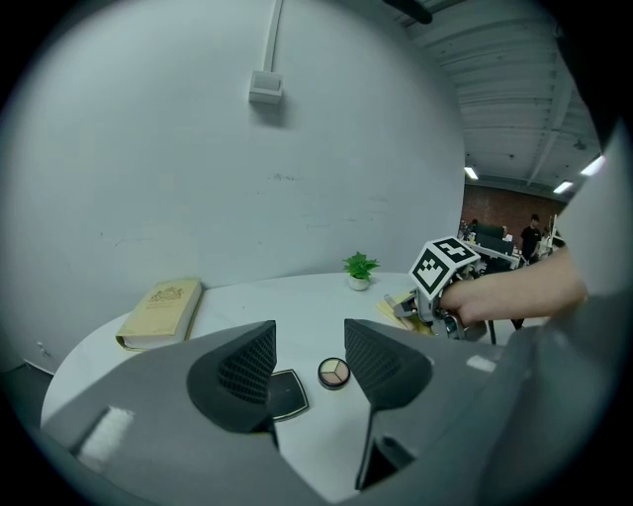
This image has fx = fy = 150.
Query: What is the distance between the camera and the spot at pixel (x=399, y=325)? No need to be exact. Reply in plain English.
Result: I'd estimate 29 centimetres.
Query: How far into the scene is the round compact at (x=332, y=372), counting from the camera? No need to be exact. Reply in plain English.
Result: Depth: 19 centimetres.
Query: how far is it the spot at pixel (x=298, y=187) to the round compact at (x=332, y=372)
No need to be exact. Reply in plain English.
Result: I get 46 centimetres.
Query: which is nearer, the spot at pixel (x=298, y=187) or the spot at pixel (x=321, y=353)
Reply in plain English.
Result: Looks like the spot at pixel (x=321, y=353).
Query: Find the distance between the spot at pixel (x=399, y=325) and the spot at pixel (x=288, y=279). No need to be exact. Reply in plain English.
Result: I get 34 centimetres.
